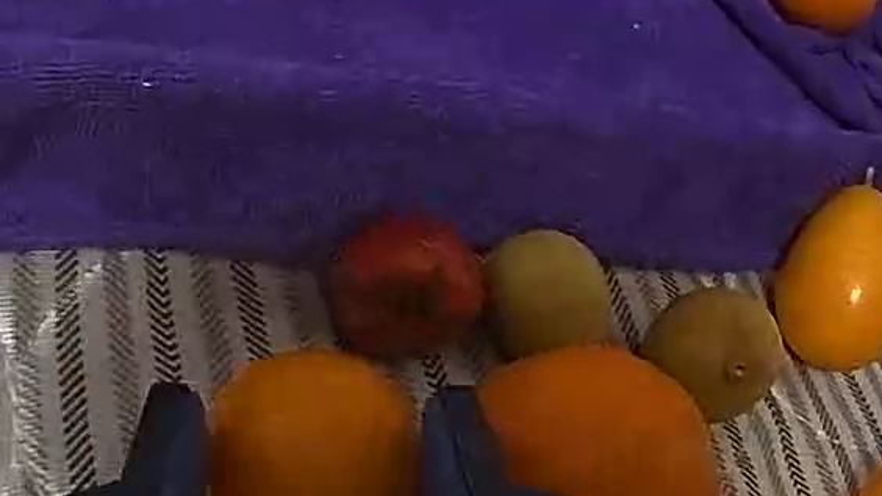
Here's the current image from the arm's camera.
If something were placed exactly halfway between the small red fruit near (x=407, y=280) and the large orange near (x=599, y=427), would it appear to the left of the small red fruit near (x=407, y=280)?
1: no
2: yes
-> 1
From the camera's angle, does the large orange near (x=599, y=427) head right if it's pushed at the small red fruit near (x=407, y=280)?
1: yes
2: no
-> 2
